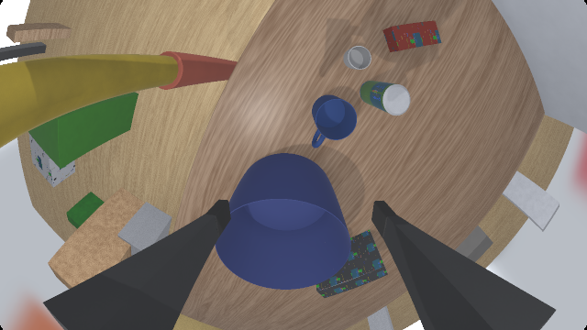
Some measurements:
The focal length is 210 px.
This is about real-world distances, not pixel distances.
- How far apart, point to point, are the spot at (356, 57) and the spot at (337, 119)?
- Around 144 mm
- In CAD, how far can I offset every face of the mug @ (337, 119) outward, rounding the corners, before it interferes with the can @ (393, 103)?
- Around 40 mm
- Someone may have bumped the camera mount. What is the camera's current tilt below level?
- Around 65°
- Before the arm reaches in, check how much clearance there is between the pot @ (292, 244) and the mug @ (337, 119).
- Around 41 mm
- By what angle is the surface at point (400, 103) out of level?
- Around 0°
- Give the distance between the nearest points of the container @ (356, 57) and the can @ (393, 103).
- Around 32 mm
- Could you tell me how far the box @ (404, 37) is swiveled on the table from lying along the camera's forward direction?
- Around 70°
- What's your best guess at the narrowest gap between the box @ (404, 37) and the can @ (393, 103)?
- Around 79 mm
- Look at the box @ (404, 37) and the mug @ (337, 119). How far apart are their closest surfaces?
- Around 160 mm
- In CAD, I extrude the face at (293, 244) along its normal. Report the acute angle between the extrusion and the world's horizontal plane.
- Around 3°
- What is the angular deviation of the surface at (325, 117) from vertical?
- Around 90°
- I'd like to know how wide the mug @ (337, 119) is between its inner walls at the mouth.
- Around 74 mm
